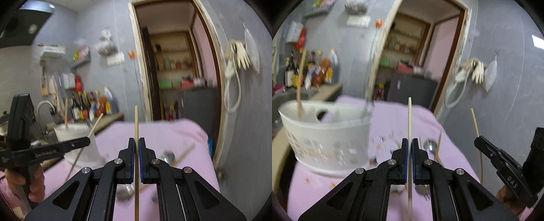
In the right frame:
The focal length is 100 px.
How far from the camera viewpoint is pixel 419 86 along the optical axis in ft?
4.209

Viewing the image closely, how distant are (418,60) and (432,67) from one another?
1.534ft

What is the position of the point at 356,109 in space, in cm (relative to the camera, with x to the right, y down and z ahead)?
(-8.8, -0.9, 16.2)

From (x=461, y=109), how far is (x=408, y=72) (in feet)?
3.001

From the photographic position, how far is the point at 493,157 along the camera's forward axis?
0.098 meters

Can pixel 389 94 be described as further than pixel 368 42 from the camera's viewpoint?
Yes

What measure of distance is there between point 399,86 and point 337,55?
2.707 feet

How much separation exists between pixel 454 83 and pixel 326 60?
1.042 metres

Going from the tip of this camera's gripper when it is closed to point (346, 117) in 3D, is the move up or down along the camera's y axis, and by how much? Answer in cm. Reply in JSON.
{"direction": "up", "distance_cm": 3.0}

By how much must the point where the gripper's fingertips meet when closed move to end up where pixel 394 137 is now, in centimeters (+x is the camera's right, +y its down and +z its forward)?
(-4.5, 3.7, 18.7)

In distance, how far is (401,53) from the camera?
73.32 inches

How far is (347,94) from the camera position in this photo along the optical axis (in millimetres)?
717

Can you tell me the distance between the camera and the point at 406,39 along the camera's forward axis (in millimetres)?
1737

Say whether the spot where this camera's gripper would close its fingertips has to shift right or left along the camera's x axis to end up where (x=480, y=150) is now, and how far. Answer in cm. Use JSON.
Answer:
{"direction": "right", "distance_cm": 10.6}

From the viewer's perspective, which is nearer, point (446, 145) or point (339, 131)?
point (339, 131)

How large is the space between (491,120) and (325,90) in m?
1.158

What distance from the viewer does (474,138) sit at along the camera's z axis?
2.447 ft

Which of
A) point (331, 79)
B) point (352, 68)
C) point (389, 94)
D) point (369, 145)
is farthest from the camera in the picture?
point (389, 94)

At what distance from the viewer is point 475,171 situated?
25.64 inches

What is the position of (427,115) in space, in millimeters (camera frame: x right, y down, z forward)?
(91, 3, 504)

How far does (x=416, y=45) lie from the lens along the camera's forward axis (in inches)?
72.56

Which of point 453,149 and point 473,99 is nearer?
point 453,149

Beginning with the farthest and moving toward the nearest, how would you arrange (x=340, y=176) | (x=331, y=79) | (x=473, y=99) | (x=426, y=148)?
1. (x=473, y=99)
2. (x=331, y=79)
3. (x=426, y=148)
4. (x=340, y=176)

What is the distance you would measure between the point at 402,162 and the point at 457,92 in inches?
42.52

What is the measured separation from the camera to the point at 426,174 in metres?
0.064

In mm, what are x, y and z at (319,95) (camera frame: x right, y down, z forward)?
(-471, -103, 396)

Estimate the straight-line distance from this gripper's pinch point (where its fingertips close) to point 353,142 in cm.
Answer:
8.1
